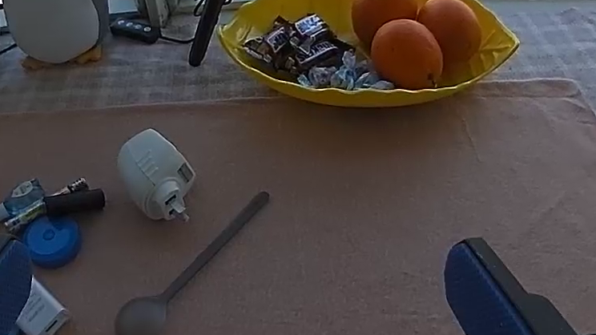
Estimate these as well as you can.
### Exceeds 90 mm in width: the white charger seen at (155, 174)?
No

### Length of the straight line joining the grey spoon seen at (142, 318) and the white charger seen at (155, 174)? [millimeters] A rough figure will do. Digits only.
107

